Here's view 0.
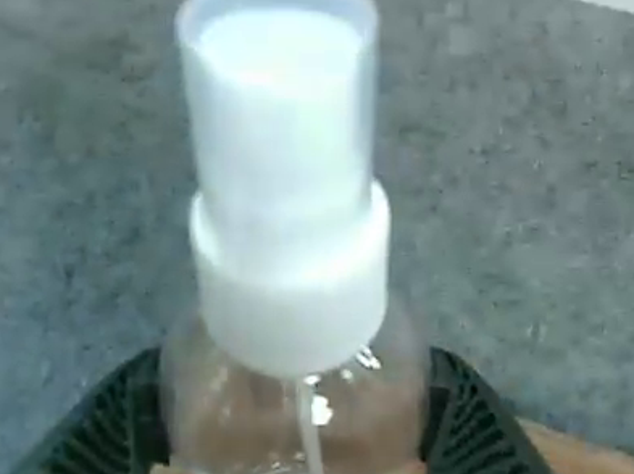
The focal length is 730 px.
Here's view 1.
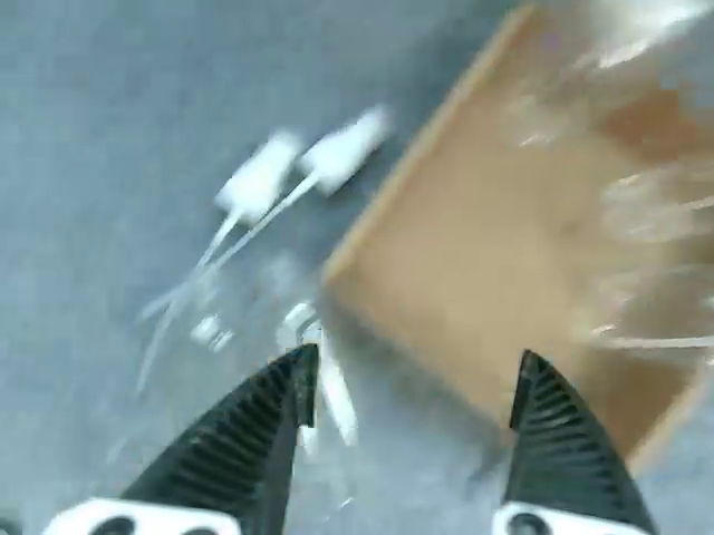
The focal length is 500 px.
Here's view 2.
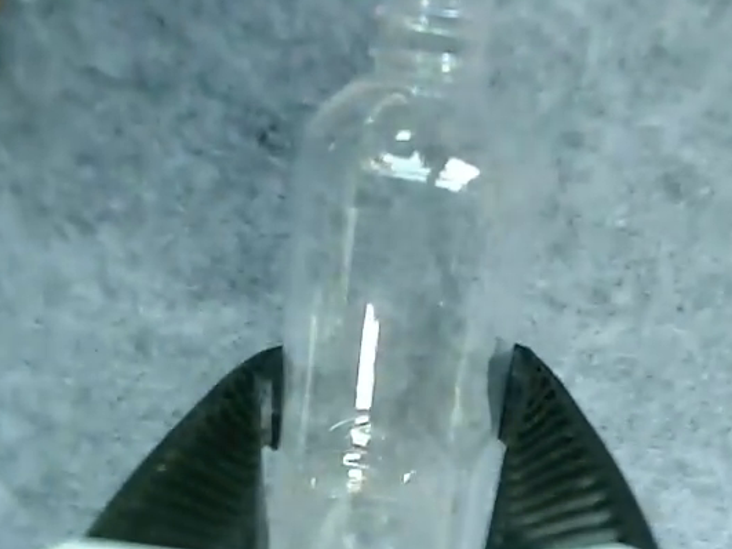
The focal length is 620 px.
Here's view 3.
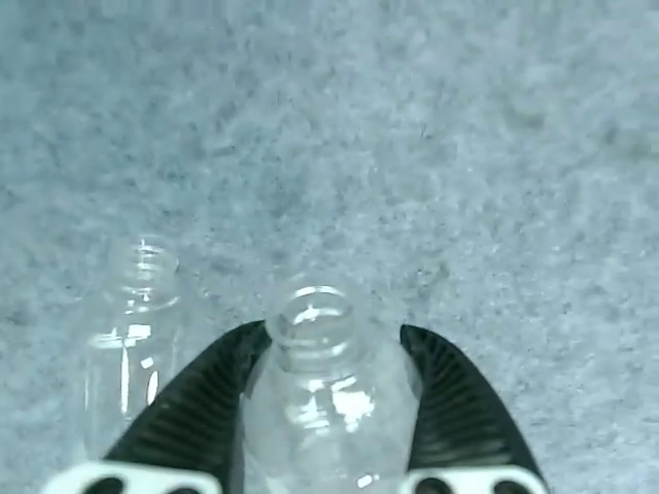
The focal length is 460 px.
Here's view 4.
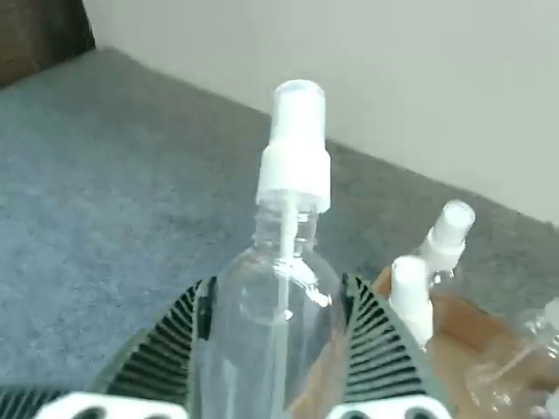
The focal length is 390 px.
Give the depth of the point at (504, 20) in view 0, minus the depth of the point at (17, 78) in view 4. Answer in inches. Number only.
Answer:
-13.1
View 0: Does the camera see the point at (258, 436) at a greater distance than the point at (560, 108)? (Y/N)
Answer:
N
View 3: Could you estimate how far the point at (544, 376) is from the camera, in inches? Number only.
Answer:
7.1
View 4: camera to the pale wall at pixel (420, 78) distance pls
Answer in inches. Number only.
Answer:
15.2
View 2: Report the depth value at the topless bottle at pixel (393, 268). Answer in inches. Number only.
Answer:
4.8
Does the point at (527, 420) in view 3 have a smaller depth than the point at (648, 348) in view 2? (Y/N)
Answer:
N
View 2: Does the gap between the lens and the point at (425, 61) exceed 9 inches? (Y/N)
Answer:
N
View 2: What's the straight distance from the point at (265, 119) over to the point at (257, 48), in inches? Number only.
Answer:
0.5
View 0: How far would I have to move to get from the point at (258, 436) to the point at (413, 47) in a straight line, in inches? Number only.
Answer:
6.9
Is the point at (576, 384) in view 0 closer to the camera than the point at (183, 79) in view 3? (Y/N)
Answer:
N
